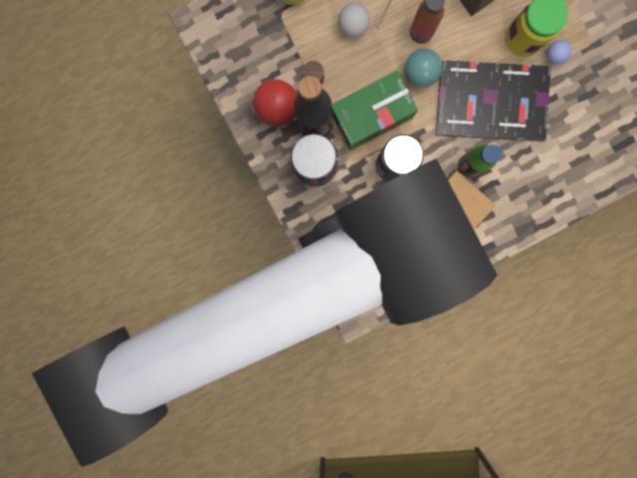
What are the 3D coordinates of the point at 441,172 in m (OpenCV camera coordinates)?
(0.108, -0.058, 0.414)

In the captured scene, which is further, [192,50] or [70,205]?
[70,205]

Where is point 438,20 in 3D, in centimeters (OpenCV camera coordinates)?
(19.8, -36.1, 77.6)

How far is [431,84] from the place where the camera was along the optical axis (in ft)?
2.696

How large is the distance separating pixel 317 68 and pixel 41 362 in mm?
1435

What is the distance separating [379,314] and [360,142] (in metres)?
0.315

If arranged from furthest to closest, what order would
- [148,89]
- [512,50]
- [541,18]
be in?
[148,89]
[512,50]
[541,18]

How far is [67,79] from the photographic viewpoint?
1599mm

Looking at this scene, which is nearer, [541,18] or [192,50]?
[541,18]

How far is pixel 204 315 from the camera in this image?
0.476 metres

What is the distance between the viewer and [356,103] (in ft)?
2.630

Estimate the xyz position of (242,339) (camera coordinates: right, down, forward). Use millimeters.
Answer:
(-74, 97, 457)

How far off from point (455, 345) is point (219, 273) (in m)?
0.832

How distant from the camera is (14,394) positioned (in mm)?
1623

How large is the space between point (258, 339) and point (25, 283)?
1.500 meters

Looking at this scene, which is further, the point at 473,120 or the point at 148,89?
the point at 148,89

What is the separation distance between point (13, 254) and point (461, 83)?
155.2 cm

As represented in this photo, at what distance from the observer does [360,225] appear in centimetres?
40.8

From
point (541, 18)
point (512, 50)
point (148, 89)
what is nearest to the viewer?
point (541, 18)

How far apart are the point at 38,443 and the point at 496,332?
1614 millimetres

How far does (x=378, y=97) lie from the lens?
80.0 cm

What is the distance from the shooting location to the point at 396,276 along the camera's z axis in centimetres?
40.0

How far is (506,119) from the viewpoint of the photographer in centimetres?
84.6
